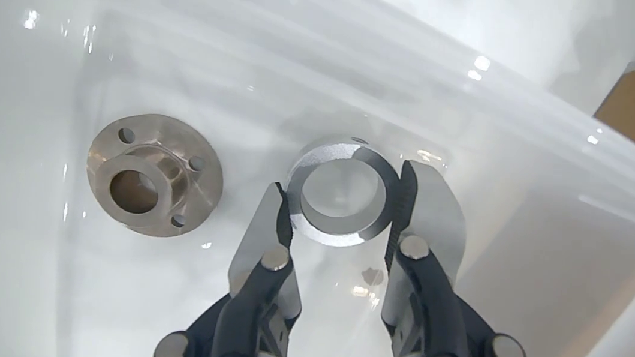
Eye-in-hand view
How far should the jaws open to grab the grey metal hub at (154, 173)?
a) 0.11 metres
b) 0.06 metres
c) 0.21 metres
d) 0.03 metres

b) 0.06 metres

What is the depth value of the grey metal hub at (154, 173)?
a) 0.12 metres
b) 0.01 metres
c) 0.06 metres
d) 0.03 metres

a) 0.12 metres

